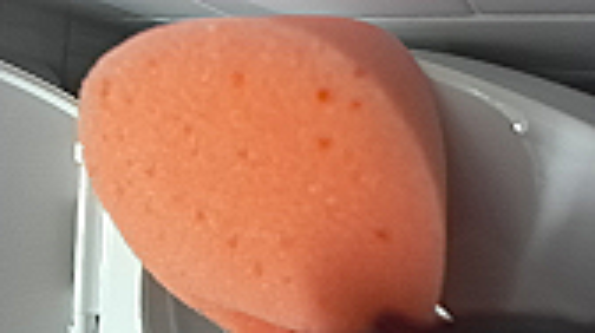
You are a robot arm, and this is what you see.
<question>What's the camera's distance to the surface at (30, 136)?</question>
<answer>Roughly 27.0 centimetres.</answer>
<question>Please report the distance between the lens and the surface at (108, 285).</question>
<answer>Roughly 29.1 centimetres.</answer>
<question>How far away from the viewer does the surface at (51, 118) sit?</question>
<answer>Roughly 27.6 centimetres.</answer>
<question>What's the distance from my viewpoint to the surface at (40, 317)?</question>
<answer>Roughly 29.2 centimetres.</answer>
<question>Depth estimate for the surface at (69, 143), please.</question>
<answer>Roughly 28.8 centimetres.</answer>
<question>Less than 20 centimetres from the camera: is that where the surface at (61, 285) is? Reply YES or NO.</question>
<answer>NO.</answer>
